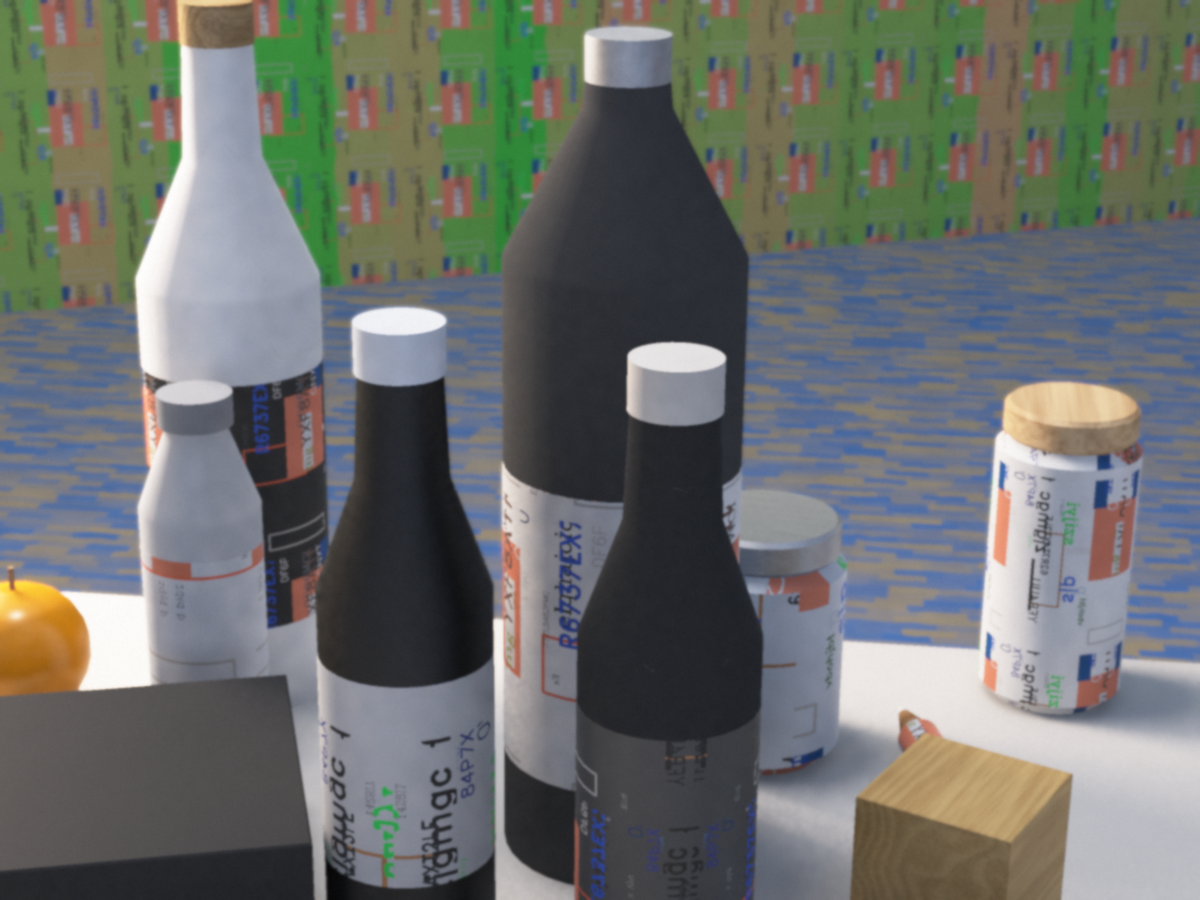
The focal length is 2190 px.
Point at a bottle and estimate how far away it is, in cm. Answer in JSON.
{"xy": [405, 642], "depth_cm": 71.2}
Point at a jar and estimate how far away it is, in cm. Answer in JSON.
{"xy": [1060, 547], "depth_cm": 92.7}
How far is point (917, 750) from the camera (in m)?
0.802
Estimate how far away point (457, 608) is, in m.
0.716
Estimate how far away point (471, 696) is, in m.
0.731
